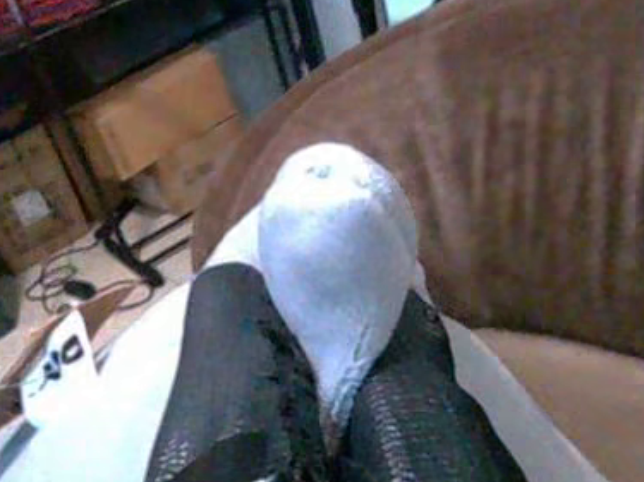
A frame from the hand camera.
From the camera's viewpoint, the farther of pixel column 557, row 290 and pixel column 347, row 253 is pixel column 557, row 290.
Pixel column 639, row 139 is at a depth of 0.674 metres.
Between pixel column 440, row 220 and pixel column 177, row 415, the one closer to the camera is pixel column 177, row 415.
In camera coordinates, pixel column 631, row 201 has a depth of 0.686 metres.
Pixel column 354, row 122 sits 0.790 metres from the camera.
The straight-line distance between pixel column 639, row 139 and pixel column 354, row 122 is 0.285 metres.
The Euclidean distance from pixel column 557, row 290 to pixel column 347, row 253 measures 0.733 metres.
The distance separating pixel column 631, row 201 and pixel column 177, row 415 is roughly 0.695 metres.
